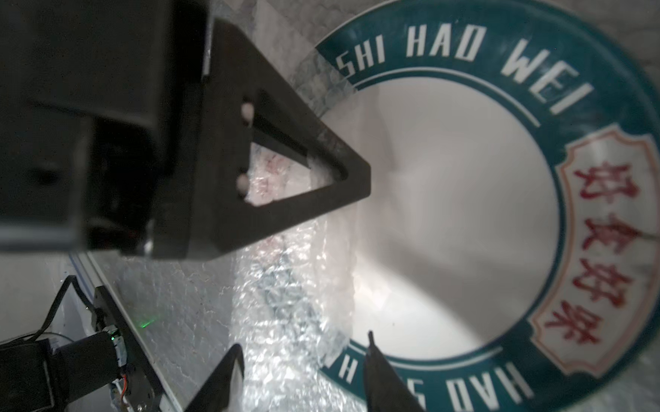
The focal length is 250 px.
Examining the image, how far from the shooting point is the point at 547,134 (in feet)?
0.336

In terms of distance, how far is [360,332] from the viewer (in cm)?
13.8

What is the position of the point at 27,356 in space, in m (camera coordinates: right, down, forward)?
(-0.318, 0.148, 0.235)

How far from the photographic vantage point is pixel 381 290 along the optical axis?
0.440ft

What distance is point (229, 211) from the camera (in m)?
0.067

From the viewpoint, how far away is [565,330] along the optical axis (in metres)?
0.099

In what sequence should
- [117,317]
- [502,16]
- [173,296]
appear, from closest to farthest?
[502,16]
[173,296]
[117,317]

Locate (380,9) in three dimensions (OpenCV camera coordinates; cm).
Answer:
(2.4, -9.2, 13.1)

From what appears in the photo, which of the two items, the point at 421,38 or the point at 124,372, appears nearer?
the point at 421,38

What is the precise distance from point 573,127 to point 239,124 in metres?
0.116

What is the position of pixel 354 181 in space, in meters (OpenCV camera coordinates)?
(0.010, -0.010, 0.109)

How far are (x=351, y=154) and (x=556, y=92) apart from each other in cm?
7.6

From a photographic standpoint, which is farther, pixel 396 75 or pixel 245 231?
pixel 396 75

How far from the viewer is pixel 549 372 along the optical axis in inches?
3.92

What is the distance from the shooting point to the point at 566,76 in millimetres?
97

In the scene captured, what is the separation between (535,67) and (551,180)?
0.040 metres

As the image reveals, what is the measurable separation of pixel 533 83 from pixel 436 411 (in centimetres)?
13.3

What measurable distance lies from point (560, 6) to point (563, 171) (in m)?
0.058

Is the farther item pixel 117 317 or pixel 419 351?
pixel 117 317

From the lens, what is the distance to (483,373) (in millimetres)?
110

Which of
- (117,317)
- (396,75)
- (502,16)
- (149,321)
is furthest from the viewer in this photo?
(117,317)

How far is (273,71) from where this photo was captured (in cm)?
8.2

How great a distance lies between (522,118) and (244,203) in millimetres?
111
